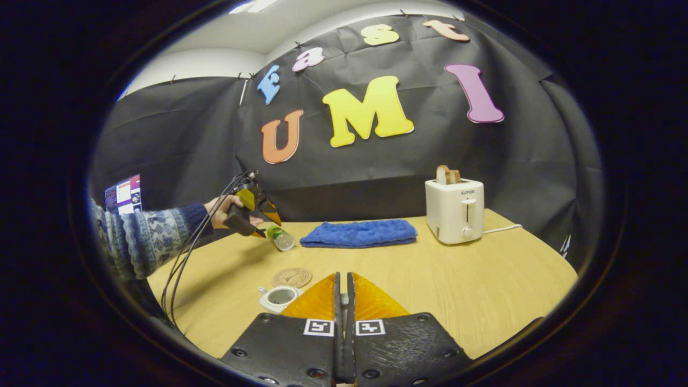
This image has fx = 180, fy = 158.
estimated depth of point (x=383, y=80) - 21.3 in
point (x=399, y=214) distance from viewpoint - 24.3 in
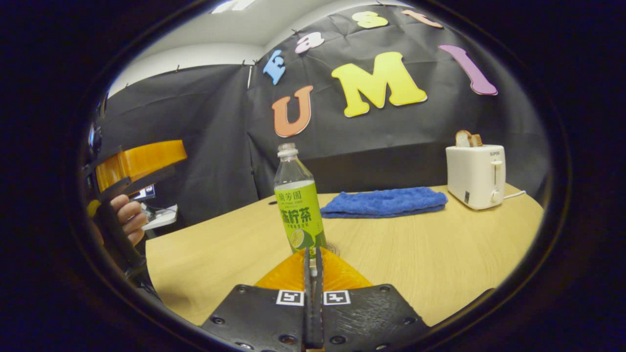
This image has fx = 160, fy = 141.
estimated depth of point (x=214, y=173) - 36.8 in
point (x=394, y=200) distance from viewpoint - 15.1 in
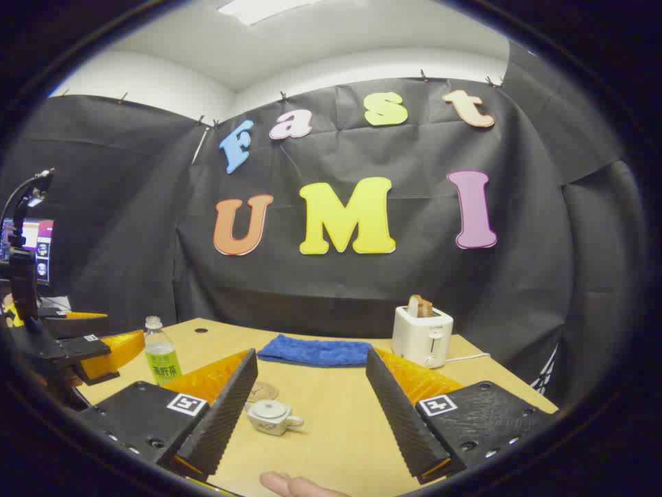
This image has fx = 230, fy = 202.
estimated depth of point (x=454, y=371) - 16.4 in
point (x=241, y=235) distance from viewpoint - 36.4 in
